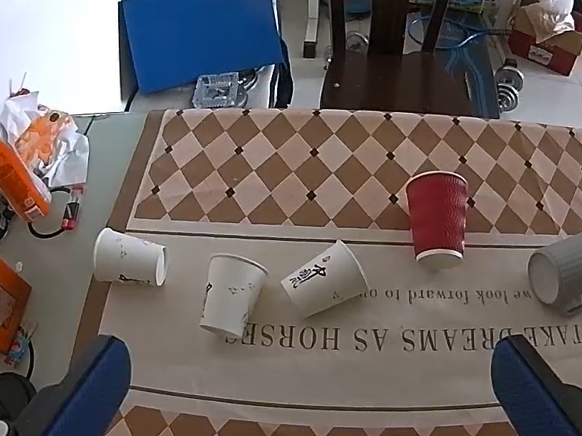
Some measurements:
Measured horizontally, which is nearer the right border of the photo: the red ribbed paper cup or the grey ribbed mug?
The grey ribbed mug.
Suppose someone exchanges the positions of the grey ribbed mug and the red ribbed paper cup; where would the red ribbed paper cup sit relative to the grey ribbed mug in the photo, left or right?
Right.
Printing this photo line by line beginning at the top, would the orange bottle located at x=5, y=165 start printing later than the grey ribbed mug?
No.
